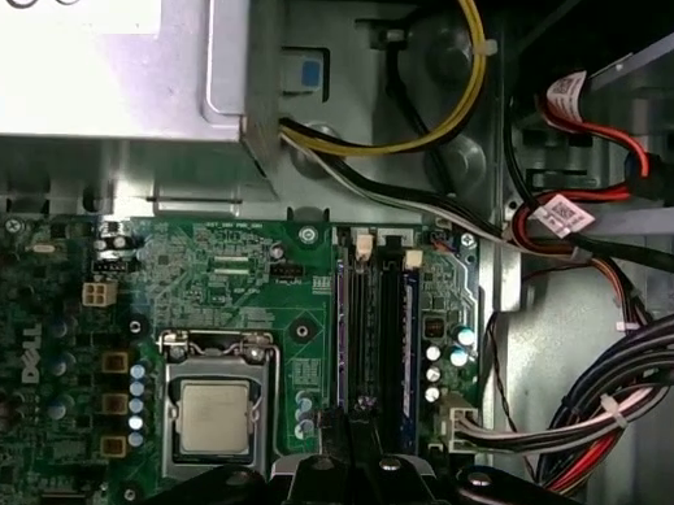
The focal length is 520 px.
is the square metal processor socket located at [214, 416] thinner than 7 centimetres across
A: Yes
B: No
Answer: A
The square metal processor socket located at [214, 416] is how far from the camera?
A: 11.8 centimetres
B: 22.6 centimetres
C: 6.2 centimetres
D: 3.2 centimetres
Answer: B
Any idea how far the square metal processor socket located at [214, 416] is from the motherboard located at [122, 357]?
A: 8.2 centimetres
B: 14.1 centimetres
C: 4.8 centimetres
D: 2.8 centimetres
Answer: C
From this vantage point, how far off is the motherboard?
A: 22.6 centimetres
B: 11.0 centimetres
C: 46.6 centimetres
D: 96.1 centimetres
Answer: A
